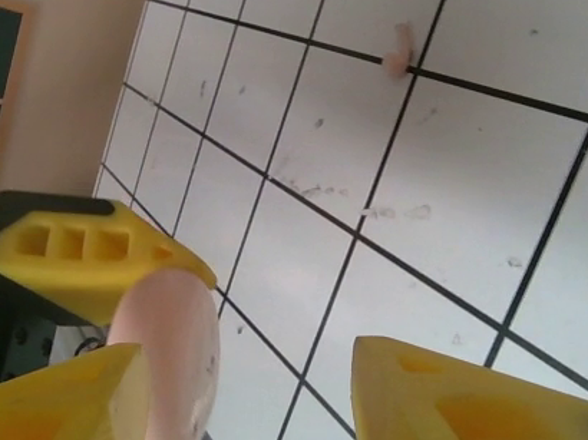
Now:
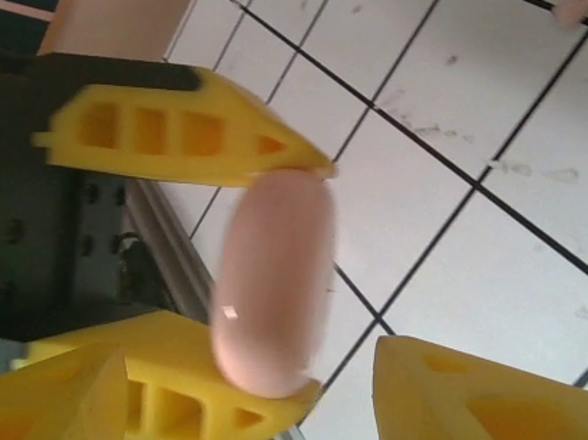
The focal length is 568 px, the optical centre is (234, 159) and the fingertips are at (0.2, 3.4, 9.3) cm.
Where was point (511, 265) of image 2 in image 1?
[395, 304]
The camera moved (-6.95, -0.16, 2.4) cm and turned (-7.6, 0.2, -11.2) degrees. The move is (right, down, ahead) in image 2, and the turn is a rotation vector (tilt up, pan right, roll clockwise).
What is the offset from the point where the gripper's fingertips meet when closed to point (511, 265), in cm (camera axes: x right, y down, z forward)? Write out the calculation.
Same point in image 1: (395, 304)
Lens distortion: small
Corrected for the turn = (395, 304) rotated by (7.6, -0.2, 11.2) degrees = (365, 254)
Shift in x = 365 − 511 = -146 px
Pixels from centre = 365 − 234 = 131 px
Depth = (focal length × move right − pixels from centre × move ahead) ÷ shift = (568 × (-6.95) − 131 × 2.4) ÷ (-146) = (-3947.6 − 314.4) ÷ (-146) = -4262 ÷ (-146) = 29.2 cm
Right of the camera = (x − centre x) × depth ÷ focal length = (511 − 234) × 29.2 ÷ 568 = 14.2 cm
Down from the camera = (y − centre y) × depth ÷ focal length = (265 − 159) × 29.2 ÷ 568 = 5.4 cm
From the fingertips = (right, down, depth) − fingertips = (14.2, 5.4, 29.2) − (0.2, 3.4, 9.3) = (14.0, 2.0, 19.9) cm
Between the fingers? no
